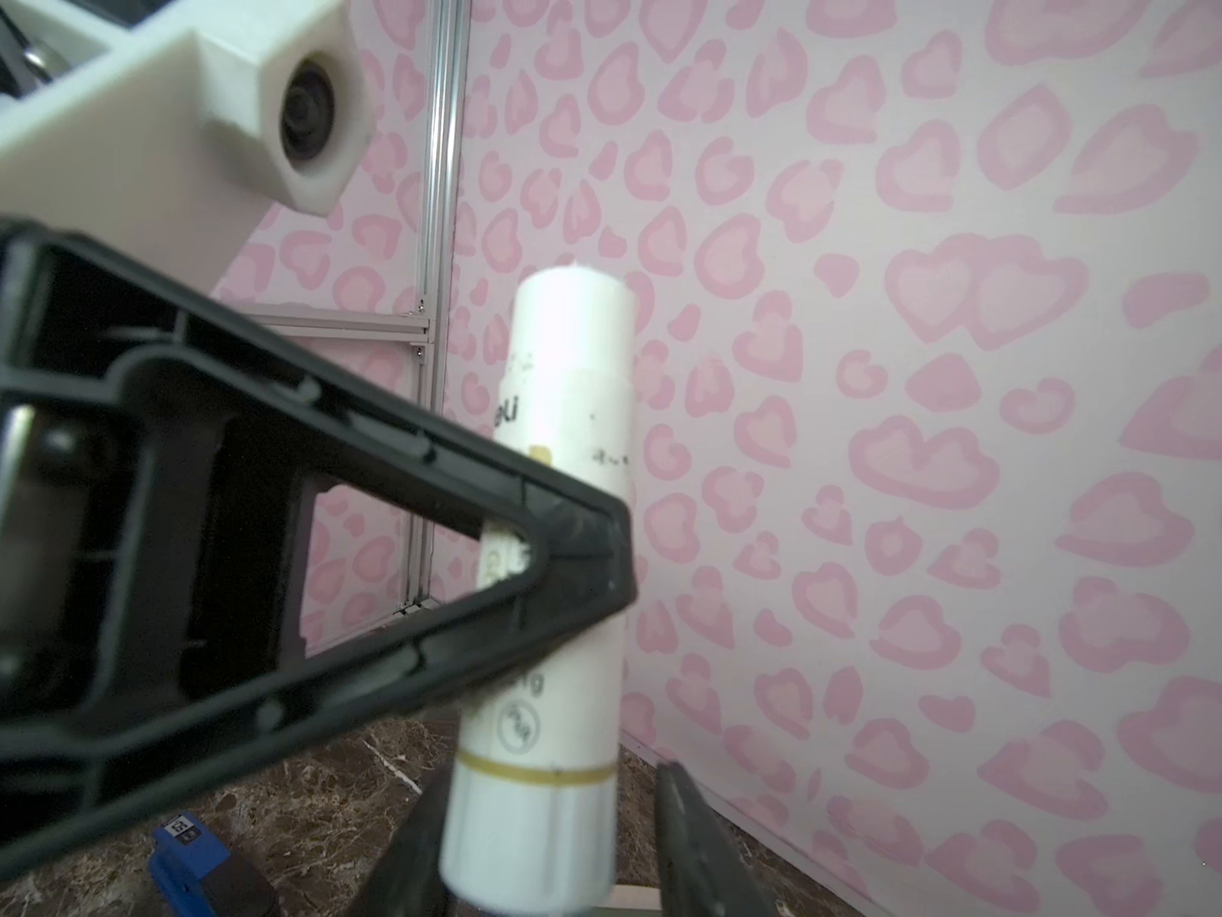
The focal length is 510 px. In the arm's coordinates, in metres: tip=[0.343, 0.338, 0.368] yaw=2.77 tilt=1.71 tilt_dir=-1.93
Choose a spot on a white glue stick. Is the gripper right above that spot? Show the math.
White glue stick: at (578, 354)
Going straight down, the gripper lands at: (550, 754)
Error right in the picture ≈ -0.002 m
Error up in the picture ≈ 0.017 m
Picture right, in the arm's axes = (cos(yaw), sin(yaw)) = (cos(2.77), sin(2.77)) = (-0.932, 0.363)
Picture up, in the arm's axes = (-sin(yaw), cos(yaw)) = (-0.363, -0.932)
Move = error right * picture right + error up * picture up = -0.002 * (-0.932, 0.363) + 0.017 * (-0.363, -0.932) = (-0.004, -0.017) m
New position = tip + move = (0.343, 0.338) + (-0.004, -0.017) = (0.339, 0.321) m
Distance to move = sqrt((-0.004)^2 + (-0.017)^2) = 0.017 m
Lined up (within 0.02 m)? 0.017 < 0.02, so yes
